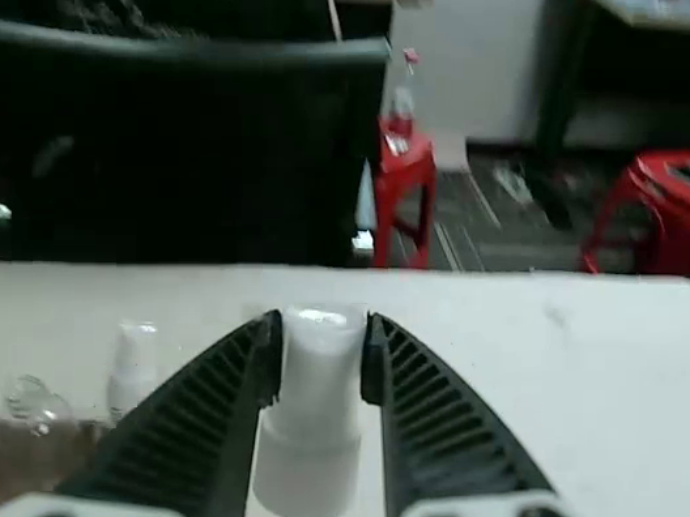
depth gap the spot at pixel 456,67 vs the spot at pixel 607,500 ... 6 feet
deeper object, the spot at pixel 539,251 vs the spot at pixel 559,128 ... the spot at pixel 559,128
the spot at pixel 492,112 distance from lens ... 8 feet
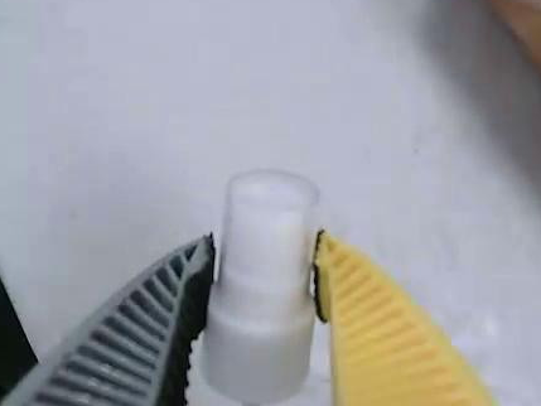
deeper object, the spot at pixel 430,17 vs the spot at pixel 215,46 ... the spot at pixel 215,46
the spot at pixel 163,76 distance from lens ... 1 foot
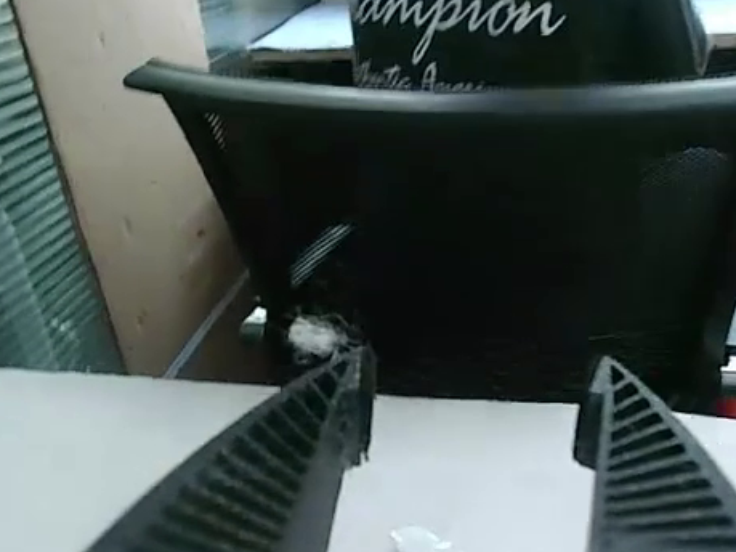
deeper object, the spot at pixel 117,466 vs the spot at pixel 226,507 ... the spot at pixel 117,466
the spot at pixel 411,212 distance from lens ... 2 feet
